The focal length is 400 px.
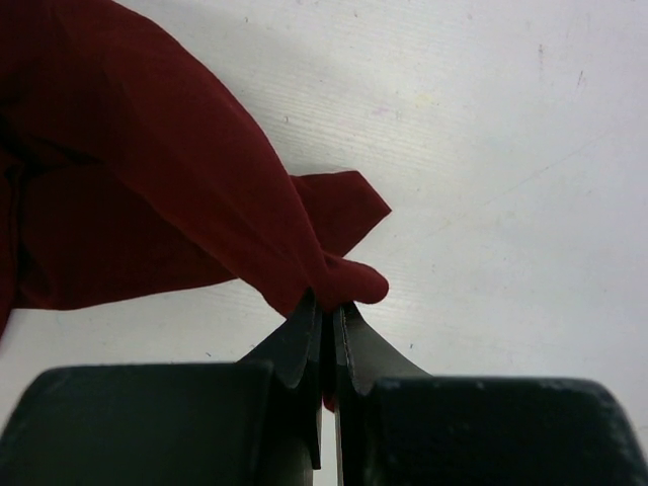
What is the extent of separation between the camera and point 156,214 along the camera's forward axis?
0.992 ft

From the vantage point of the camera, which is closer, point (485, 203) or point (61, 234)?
point (61, 234)

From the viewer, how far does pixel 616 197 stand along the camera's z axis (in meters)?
0.354

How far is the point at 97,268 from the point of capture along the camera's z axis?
1.002ft

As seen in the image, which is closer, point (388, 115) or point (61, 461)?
point (61, 461)

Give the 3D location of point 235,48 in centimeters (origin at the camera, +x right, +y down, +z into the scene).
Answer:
(-7.1, -14.8, 29.1)

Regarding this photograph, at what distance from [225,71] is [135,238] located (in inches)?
5.67

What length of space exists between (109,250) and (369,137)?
220 millimetres

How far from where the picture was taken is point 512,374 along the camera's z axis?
33 millimetres

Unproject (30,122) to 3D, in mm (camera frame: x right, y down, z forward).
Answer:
(-212, -90, 277)

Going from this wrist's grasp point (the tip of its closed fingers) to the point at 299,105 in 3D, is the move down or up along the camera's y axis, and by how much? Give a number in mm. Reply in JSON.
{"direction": "up", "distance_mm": 128}

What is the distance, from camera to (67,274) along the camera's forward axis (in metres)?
0.300

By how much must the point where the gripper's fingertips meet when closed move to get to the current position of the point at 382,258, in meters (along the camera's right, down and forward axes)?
(0.044, -0.010, 0.192)

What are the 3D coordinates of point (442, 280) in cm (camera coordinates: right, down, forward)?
(9.8, 2.8, 35.3)

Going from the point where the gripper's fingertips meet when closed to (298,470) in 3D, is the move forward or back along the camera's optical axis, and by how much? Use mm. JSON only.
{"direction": "back", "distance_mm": 82}

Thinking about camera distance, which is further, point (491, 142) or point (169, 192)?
point (491, 142)

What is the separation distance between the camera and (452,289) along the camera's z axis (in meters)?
0.356

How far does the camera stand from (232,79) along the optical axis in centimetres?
29.6

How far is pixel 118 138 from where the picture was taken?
0.283 meters

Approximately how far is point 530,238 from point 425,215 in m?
0.100

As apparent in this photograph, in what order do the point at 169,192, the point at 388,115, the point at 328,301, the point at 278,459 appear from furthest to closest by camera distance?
the point at 388,115
the point at 169,192
the point at 328,301
the point at 278,459

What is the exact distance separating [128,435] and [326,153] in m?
0.300

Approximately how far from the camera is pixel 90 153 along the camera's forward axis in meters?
0.288

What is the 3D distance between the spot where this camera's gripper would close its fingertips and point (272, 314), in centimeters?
20.2

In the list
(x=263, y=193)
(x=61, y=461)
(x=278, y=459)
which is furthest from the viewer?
(x=263, y=193)

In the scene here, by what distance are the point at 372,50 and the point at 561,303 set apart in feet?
0.930

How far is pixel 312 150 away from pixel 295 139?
16 millimetres
